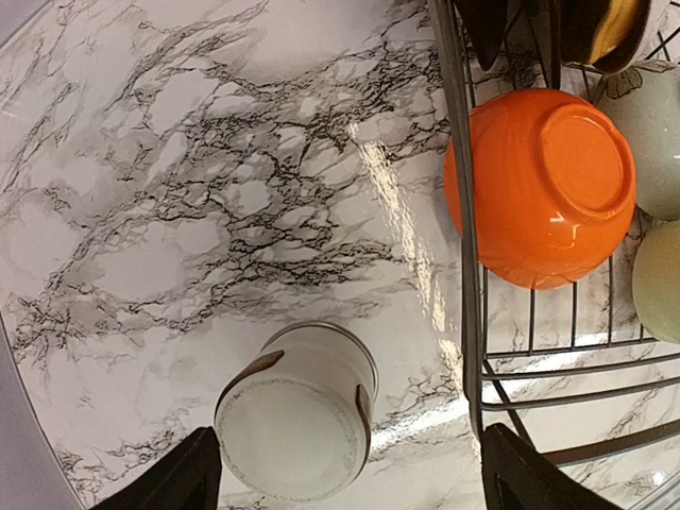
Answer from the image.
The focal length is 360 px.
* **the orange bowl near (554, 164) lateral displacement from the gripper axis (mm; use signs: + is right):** 90
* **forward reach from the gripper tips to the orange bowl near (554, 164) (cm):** 7.8
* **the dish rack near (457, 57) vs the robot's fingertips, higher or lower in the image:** higher
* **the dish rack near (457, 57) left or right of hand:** right
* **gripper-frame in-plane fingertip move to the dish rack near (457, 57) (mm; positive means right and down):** 36, -108
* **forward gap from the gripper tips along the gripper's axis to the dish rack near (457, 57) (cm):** 6.1
